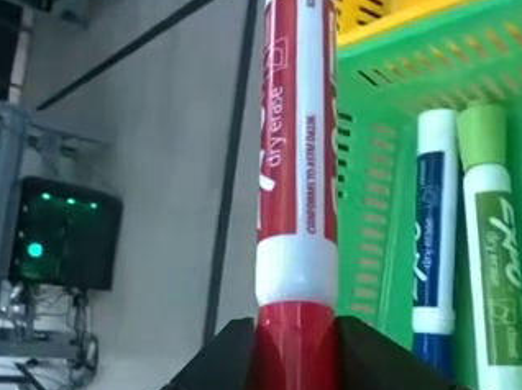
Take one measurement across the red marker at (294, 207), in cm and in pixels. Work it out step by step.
True span ≈ 1.5 cm
Edges: (260, 207), (335, 207)
Span in pixels = 335 - 260 = 75 px
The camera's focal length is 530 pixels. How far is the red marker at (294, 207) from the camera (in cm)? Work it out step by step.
Depth = focal length · true span / span in pixels = 530 · 1.5 / 75 = 10.6 cm
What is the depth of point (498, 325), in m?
0.181
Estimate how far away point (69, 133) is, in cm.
296.4
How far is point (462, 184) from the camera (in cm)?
21.2
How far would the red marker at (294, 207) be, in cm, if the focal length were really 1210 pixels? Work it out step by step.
Depth = focal length · true span / span in pixels = 1210 · 1.5 / 75 = 24.2 cm
